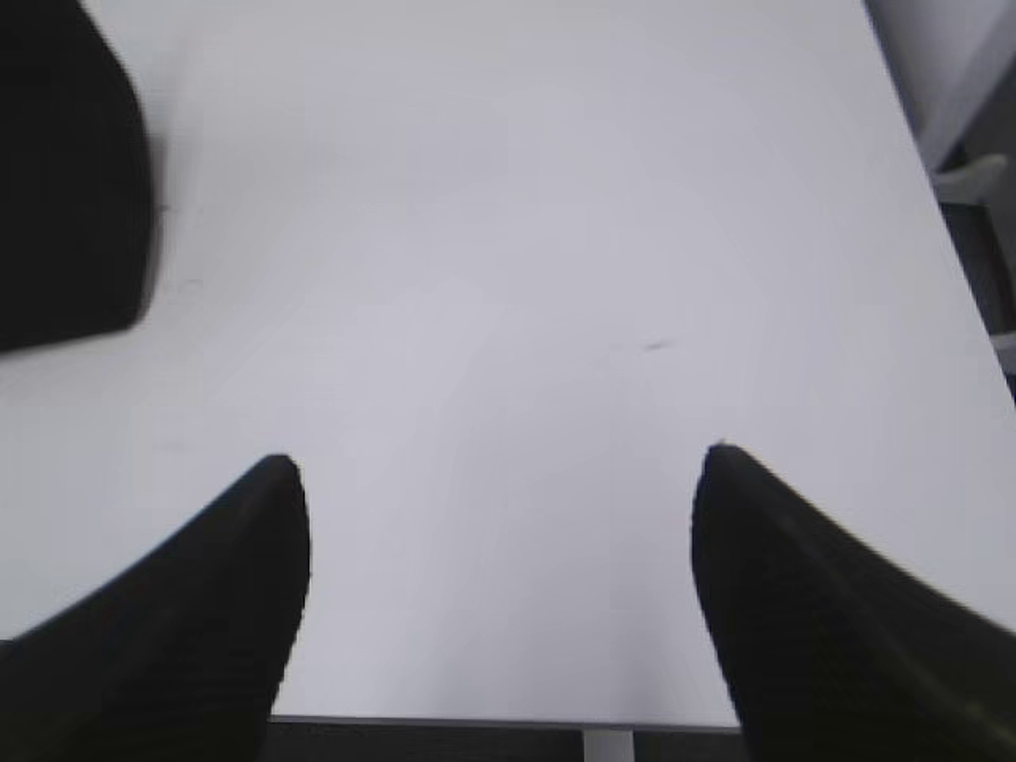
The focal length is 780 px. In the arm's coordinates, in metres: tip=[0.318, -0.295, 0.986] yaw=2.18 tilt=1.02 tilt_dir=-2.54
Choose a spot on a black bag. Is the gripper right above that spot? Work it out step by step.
Black bag: at (64, 175)
Going straight down, the gripper lands at: (493, 735)
Error right in the image ≈ -0.180 m
Error up in the image ≈ 0.202 m
Image right, in the arm's axes = (cos(yaw), sin(yaw)) = (cos(2.18), sin(2.18)) = (-0.572, 0.820)
Image up, in the arm's axes = (-sin(yaw), cos(yaw)) = (-0.820, -0.572)
Move = error right × image right + error up × image up = -0.180 × (-0.572, 0.820) + 0.202 × (-0.820, -0.572) = (-0.063, -0.263) m
Goal = tip + move = (0.318, -0.295) + (-0.063, -0.263) = (0.255, -0.558) m
Distance to move = √((-0.063)² + (-0.263)²) = 0.270 m
Lined up (within 0.02 m)? 0.270 ≥ 0.02, so no
